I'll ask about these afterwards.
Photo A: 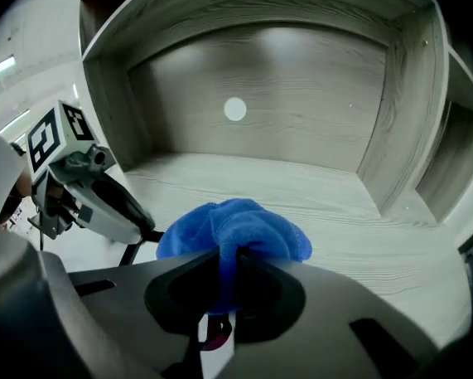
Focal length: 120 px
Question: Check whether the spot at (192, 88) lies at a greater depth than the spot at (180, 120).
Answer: Nope

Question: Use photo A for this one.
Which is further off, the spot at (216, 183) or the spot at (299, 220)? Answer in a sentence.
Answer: It would be the spot at (216, 183).

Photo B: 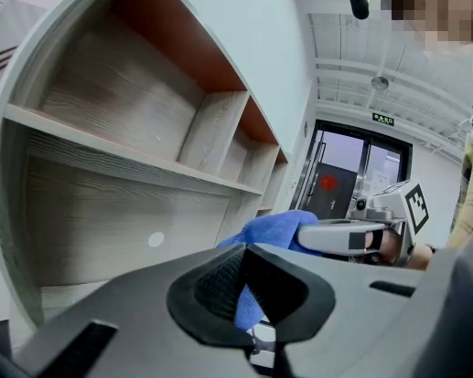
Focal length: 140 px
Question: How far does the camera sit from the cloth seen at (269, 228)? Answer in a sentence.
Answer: It's roughly 0.152 metres from the lens.

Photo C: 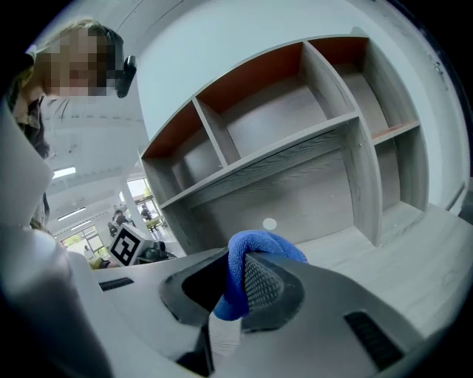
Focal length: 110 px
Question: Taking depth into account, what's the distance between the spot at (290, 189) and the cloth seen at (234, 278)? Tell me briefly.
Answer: 0.312 metres or so.

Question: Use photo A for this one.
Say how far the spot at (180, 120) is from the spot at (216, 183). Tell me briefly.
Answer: Best guess: 0.209 metres.

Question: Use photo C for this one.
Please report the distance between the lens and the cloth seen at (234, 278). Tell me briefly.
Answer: Close to 0.088 metres.

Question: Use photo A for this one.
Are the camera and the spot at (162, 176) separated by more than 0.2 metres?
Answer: Yep

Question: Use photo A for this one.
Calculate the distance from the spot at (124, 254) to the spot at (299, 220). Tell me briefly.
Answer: Around 0.238 metres, point to point.

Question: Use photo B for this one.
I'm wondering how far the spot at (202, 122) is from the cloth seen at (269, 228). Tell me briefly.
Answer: 0.286 metres or so.

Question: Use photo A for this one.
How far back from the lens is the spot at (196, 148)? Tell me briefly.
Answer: About 0.328 metres.

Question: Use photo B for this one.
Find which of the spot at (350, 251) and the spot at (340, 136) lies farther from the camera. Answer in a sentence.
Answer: The spot at (340, 136) is more distant.

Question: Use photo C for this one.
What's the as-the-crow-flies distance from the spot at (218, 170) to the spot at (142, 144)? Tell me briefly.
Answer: Just about 2.771 metres.

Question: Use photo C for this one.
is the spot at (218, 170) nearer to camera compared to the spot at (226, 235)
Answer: Yep

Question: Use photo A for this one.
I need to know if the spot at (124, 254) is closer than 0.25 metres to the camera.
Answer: Yep

